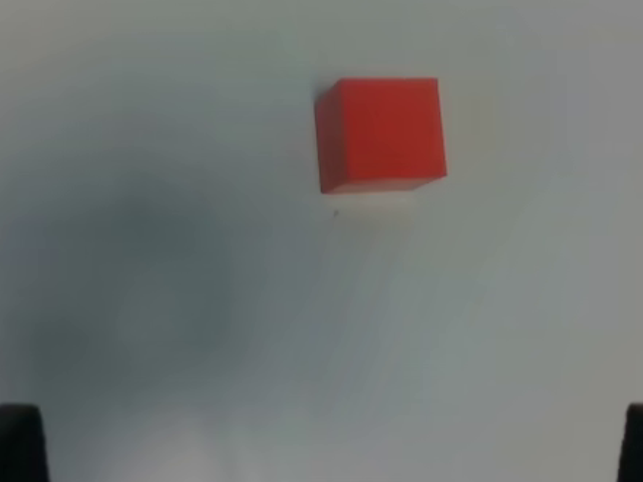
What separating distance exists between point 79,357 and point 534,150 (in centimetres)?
21.5

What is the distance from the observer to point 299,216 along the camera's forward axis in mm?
366

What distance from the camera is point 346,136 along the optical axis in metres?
0.333

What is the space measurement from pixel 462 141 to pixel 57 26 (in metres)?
0.179

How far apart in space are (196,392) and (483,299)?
0.127 m

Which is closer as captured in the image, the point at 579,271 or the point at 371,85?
the point at 371,85

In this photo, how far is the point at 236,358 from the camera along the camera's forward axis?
1.141 feet

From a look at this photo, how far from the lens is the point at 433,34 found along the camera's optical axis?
401 mm

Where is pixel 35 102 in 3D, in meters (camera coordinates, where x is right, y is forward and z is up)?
(-0.113, 0.349, 0.055)

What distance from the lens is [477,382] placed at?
0.371 metres

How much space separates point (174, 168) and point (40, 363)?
91 millimetres

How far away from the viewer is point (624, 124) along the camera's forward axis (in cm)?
41.6

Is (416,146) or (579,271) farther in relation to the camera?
(579,271)

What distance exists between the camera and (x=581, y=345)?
38.6 centimetres

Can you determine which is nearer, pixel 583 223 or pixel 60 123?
pixel 60 123

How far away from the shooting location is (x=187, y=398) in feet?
1.115

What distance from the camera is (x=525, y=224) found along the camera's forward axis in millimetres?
392

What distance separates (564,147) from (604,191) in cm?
2.6

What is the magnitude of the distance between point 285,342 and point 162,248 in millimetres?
61

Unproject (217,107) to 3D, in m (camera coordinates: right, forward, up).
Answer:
(-0.043, 0.367, 0.056)

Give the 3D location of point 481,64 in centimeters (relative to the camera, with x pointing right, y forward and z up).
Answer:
(7.3, 40.4, 8.0)
